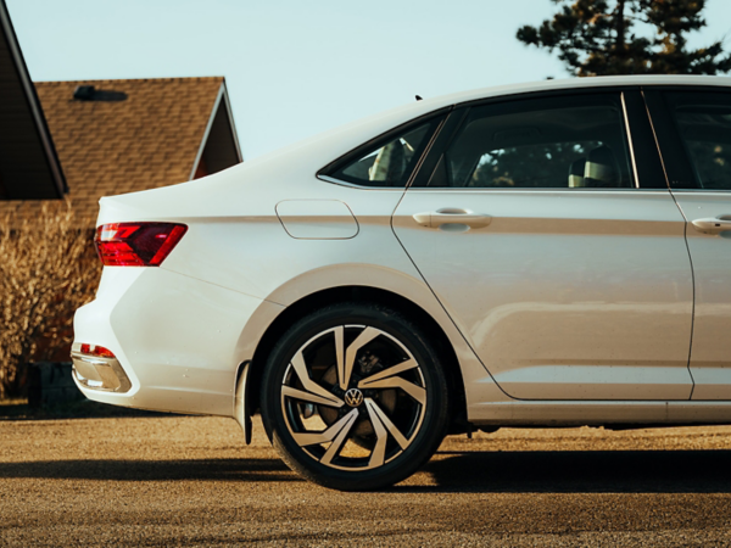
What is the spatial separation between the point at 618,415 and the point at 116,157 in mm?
19177

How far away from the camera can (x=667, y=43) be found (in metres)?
27.0

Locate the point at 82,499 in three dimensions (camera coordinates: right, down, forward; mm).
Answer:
(-1149, 917, 4156)

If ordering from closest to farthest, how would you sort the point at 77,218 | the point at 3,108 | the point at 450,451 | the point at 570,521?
the point at 570,521, the point at 450,451, the point at 3,108, the point at 77,218

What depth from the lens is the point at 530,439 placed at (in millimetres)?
6555

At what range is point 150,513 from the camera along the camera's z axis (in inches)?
150

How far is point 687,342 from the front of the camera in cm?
423

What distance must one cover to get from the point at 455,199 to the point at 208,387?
130 cm

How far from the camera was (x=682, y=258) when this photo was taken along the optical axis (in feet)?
14.0

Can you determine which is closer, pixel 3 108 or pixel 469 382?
pixel 469 382

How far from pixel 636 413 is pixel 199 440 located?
334 cm

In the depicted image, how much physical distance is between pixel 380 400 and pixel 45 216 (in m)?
15.5

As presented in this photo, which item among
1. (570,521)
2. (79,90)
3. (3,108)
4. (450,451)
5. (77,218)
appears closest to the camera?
(570,521)

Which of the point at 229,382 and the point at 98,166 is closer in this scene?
the point at 229,382

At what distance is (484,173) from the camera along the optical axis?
443cm

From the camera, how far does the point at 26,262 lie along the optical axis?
675 inches

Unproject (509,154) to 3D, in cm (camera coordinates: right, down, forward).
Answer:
(64, -53, 453)

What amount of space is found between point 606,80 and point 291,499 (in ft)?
7.53

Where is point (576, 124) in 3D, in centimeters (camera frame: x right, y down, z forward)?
(94, -67, 459)

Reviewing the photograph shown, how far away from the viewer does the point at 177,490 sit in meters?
4.40

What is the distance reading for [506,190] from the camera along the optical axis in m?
4.36

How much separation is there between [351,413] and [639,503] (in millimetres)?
1170

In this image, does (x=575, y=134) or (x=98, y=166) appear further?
(x=98, y=166)
